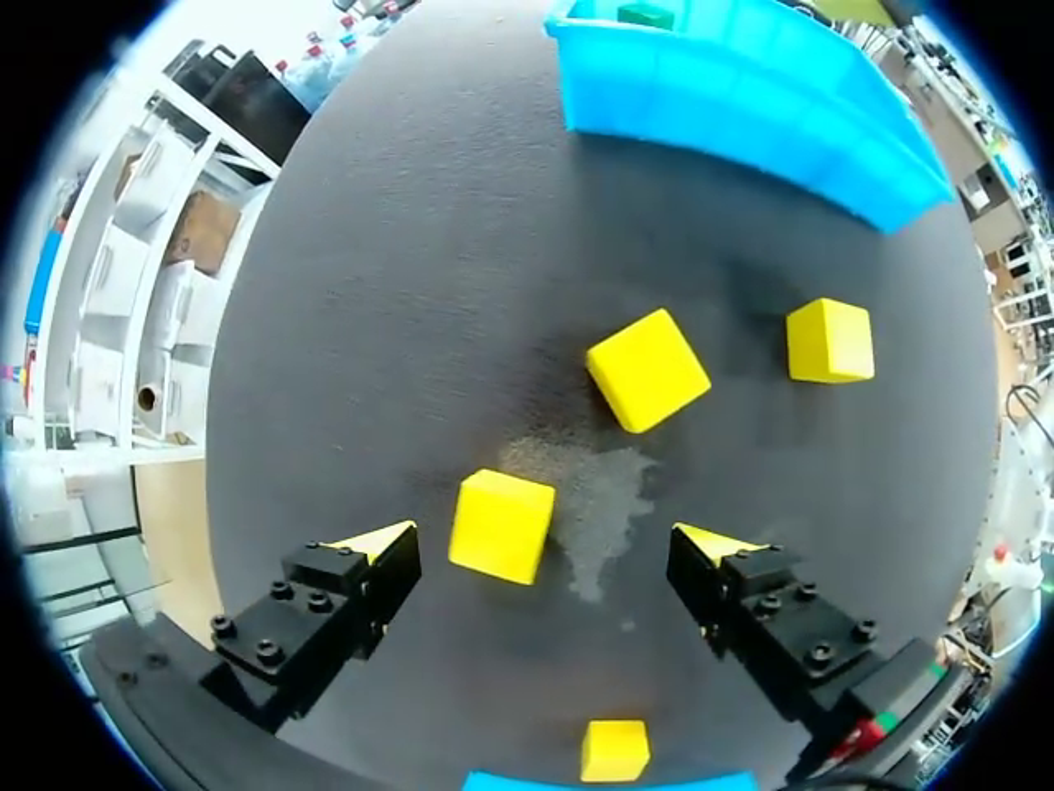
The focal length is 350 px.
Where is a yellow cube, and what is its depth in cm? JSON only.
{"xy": [499, 523], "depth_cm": 10.9}
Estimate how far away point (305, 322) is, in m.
0.151
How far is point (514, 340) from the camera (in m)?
0.140
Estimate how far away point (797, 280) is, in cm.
12.9
